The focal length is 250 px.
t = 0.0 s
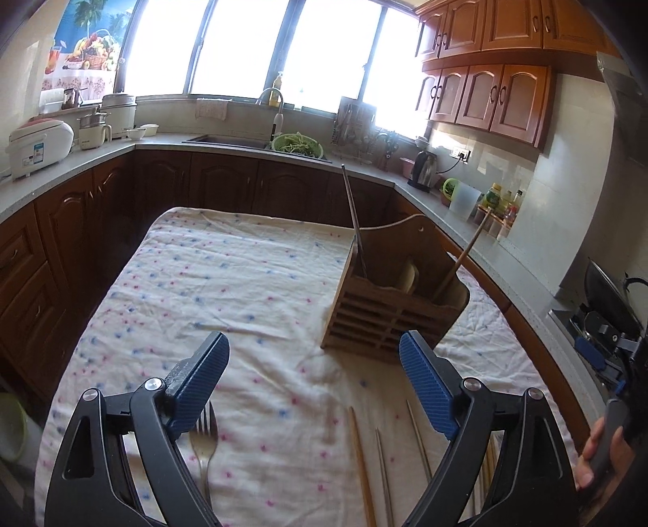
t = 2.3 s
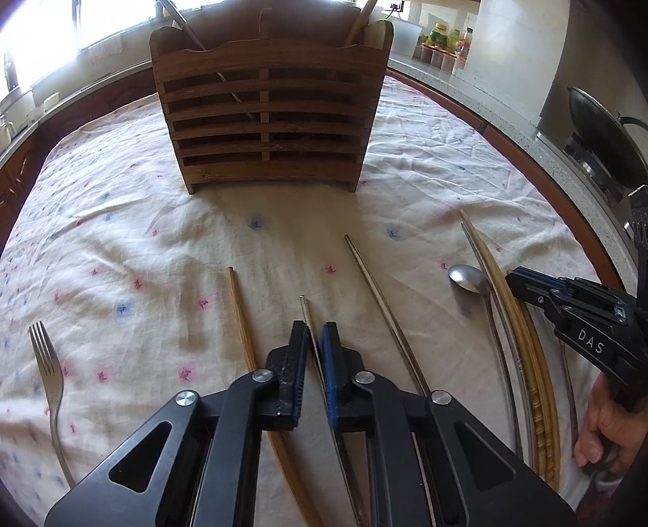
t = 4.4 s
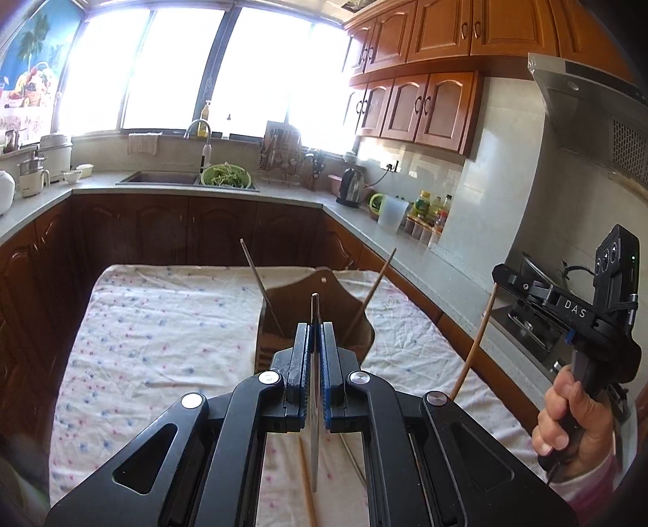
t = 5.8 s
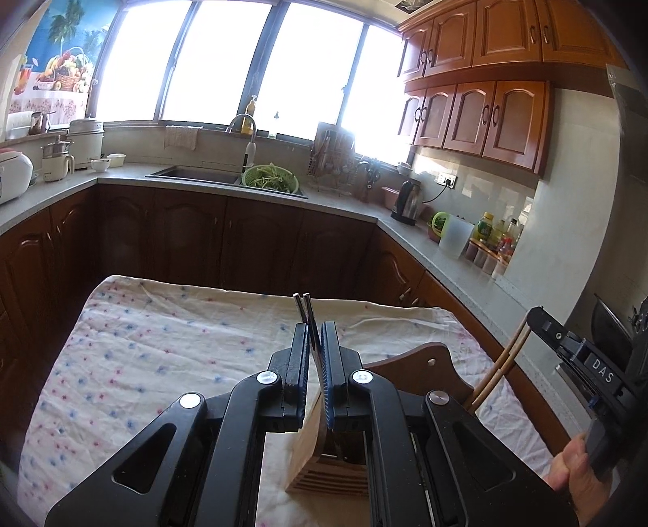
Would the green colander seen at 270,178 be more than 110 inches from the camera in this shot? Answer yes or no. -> No.
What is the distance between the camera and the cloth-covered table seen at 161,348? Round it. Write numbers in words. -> Eleven inches.
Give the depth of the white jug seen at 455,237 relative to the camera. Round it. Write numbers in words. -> Thirty-five inches.
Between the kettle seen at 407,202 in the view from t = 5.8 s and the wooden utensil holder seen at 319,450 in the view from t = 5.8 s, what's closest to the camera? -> The wooden utensil holder.
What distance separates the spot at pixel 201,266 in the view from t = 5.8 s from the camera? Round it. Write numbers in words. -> Forty-five inches.
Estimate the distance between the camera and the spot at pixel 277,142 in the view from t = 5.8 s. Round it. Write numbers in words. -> Fifty-six inches.
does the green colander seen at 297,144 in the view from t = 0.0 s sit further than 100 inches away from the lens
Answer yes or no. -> No.
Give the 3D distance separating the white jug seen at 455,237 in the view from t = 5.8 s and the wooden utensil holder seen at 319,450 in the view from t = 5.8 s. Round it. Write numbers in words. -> Thirty-nine inches.
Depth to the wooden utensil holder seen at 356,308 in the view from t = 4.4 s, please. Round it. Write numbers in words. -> Fourteen inches.
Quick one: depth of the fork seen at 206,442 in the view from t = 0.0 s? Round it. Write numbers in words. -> Seven inches.
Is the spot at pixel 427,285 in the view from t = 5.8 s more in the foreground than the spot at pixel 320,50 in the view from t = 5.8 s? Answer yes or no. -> Yes.
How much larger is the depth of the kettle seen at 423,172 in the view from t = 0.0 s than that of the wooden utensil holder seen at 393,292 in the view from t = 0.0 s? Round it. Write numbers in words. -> Forty inches.
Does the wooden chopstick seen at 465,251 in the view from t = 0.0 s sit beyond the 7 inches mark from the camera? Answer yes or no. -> Yes.
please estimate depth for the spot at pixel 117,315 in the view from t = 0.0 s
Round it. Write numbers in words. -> Ten inches.
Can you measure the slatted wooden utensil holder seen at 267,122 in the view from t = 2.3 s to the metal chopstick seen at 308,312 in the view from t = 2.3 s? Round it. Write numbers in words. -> Five inches.
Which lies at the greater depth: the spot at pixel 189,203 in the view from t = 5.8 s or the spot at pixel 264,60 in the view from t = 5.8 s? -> The spot at pixel 264,60 in the view from t = 5.8 s.
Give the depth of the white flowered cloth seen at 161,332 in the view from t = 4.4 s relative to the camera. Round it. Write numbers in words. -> Fifteen inches.
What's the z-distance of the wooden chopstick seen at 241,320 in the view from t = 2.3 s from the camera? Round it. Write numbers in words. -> Five inches.
